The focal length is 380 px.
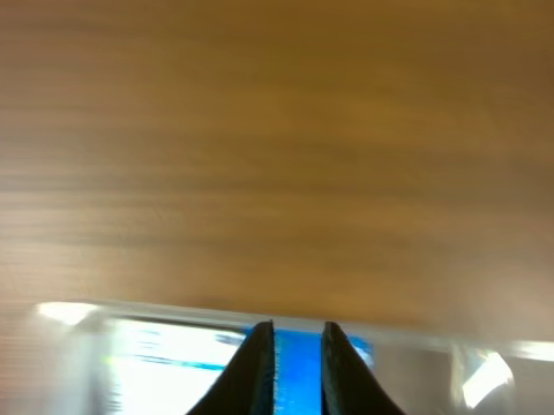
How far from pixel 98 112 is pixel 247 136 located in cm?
12.5

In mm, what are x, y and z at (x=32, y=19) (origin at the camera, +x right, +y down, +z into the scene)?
(-215, -167, 343)

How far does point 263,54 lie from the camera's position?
349 millimetres

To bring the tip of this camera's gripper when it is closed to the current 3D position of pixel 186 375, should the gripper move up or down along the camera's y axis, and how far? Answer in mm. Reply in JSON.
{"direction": "down", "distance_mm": 85}

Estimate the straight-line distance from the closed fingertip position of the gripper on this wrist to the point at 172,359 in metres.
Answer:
0.207

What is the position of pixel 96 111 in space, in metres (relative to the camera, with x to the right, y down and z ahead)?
(-0.150, -0.081, 0.322)

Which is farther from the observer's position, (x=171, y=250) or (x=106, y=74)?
(x=106, y=74)

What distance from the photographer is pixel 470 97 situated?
13.86 inches

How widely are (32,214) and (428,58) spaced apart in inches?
14.76

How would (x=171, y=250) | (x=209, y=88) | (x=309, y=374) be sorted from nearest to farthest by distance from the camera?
(x=309, y=374) < (x=171, y=250) < (x=209, y=88)

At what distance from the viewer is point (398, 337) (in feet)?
0.938

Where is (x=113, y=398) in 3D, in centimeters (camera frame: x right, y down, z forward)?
(-11.2, 13.1, 26.3)

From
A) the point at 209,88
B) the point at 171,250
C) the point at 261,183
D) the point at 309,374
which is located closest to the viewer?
the point at 309,374

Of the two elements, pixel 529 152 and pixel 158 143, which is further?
pixel 529 152

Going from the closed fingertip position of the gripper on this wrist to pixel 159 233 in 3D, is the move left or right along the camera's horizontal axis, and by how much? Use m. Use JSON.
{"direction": "left", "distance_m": 0.096}

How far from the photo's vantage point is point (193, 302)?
0.284m

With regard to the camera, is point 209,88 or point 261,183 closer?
point 261,183

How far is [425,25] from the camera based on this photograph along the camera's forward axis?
14.62 inches

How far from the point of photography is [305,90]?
0.342 metres

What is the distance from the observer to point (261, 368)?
0.082m

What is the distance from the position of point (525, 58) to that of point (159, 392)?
1.495 feet

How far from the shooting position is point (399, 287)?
297 mm

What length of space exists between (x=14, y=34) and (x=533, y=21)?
50.9cm

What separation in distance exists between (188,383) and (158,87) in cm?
24.1

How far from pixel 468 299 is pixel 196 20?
34.7 cm

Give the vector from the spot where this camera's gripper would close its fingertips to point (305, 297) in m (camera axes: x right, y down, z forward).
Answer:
(0.017, 0.036, 0.195)

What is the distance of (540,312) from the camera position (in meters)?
0.299
